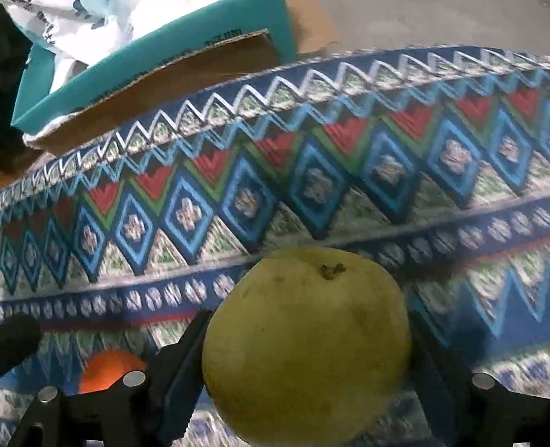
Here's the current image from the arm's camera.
**Point to a round pear, then give the depth in inches.**
307,347, 3.2 inches

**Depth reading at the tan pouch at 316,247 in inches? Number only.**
not in this picture

